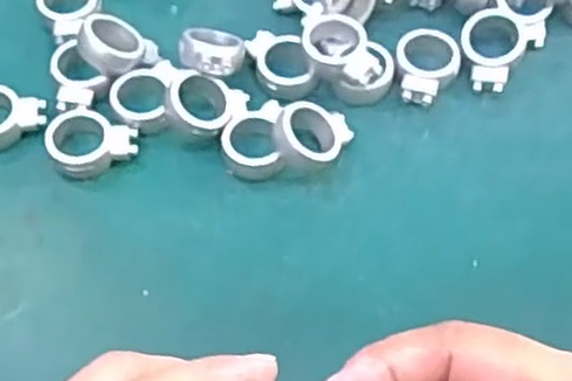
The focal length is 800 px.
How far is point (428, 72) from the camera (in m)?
0.317
